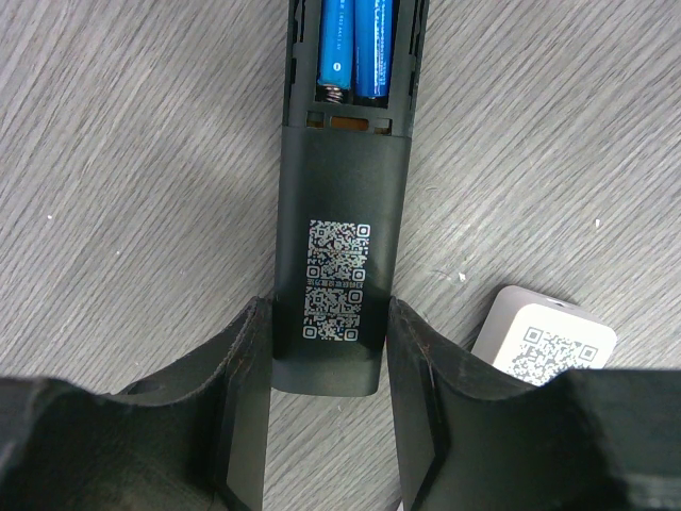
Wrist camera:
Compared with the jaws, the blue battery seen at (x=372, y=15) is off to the right.
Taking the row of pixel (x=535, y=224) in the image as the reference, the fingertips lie below it.
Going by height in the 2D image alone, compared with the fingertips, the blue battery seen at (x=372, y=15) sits higher.
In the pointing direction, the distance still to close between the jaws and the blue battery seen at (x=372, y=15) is 4 centimeters.
